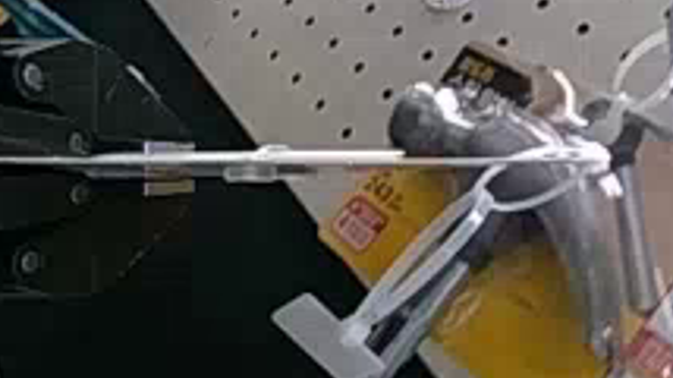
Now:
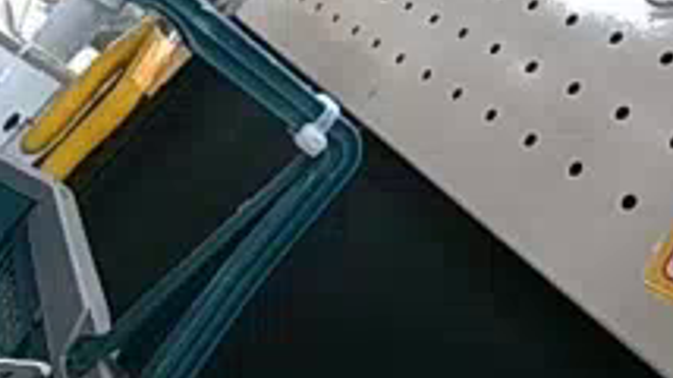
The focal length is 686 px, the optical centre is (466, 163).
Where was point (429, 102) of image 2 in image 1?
[251, 58]
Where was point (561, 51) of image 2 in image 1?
[356, 34]
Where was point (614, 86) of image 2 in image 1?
[387, 71]
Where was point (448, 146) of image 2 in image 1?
[259, 99]
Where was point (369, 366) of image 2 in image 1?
[174, 269]
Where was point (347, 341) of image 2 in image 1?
[160, 248]
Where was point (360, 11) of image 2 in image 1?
out of view
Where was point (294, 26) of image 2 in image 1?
out of view
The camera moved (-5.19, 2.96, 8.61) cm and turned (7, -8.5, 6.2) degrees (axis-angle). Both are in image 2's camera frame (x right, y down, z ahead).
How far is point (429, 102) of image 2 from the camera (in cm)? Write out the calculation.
Match in image 1: (251, 58)
Lens distortion: small
With the camera's turn undone = (251, 58) rotated by (-7, 8.5, -6.2) degrees = (355, 162)
Parallax in x = 355 − 429 = -74 px
Pixels from centre = 355 − 466 = -111 px
Depth = (focal length × move right − pixels from centre × move ahead) ÷ parallax = (686 × (-5.19) − (-111) × 8.61) ÷ (-74) = (-3560.34 − (-955.71)) ÷ (-74) = -2604.63 ÷ (-74) = 35.2 cm
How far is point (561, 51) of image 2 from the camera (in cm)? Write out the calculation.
Match in image 1: (356, 34)
Lens distortion: small
With the camera's turn undone = (356, 34) rotated by (-7, 8.5, -6.2) degrees = (451, 127)
Parallax in x = 451 − 561 = -110 px
Pixels from centre = 451 − 466 = -15 px
Depth = (focal length × move right − pixels from centre × move ahead) ÷ parallax = (686 × (-5.19) − (-15) × 8.61) ÷ (-110) = (-3560.34 − (-129.15)) ÷ (-110) = -3431.19 ÷ (-110) = 31.2 cm
